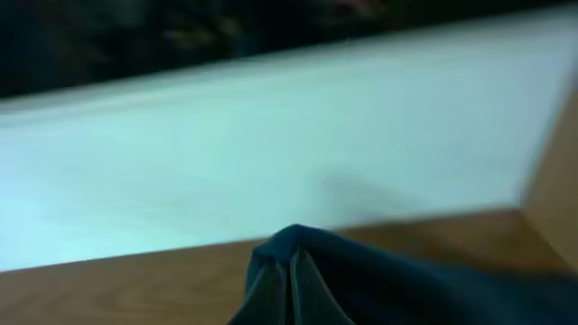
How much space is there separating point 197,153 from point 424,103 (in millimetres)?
395

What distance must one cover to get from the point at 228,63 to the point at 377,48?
22.2 centimetres

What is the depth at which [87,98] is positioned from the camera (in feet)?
1.489

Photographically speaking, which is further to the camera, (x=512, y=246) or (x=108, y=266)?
(x=108, y=266)

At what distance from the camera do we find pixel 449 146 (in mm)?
526

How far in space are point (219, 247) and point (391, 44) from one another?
1.765 ft

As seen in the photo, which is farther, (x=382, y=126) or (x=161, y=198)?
(x=161, y=198)

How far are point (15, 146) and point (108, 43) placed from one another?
259 millimetres

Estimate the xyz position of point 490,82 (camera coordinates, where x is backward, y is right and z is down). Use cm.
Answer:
(-46.1, 32.5, -12.5)

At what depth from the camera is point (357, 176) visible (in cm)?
55.8

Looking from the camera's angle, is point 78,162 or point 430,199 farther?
point 430,199

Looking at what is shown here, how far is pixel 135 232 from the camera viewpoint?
0.627 metres

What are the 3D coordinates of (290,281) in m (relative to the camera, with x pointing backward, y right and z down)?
(-0.069, 0.001, 0.028)

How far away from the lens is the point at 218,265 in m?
0.631

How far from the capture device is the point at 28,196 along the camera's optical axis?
0.563 m

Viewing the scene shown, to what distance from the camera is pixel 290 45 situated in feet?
1.455

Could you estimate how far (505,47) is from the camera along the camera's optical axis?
0.432 metres

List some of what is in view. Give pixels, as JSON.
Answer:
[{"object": "navy clothes", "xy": [407, 289]}]
